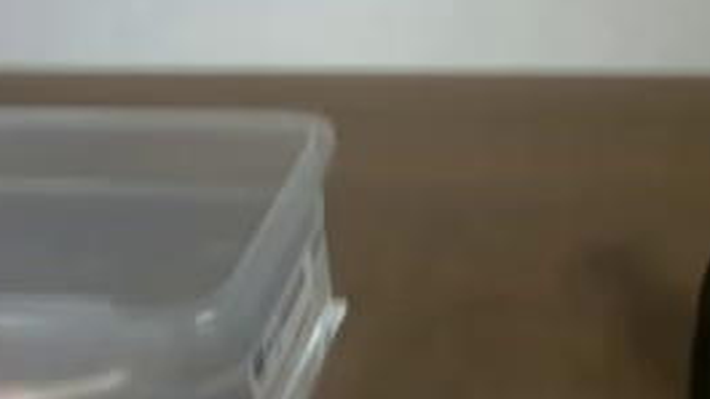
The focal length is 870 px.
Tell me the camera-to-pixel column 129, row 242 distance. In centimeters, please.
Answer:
43 cm
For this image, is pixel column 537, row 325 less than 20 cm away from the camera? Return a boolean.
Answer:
False
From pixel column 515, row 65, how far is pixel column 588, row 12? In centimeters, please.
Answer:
7 cm
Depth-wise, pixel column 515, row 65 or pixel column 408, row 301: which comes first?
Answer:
Pixel column 408, row 301
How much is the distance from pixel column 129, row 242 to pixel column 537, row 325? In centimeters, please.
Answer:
19 cm
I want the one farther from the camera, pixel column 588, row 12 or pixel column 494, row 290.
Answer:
Pixel column 588, row 12
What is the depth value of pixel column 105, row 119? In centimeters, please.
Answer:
40 cm
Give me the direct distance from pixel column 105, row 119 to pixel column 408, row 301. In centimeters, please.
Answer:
15 cm
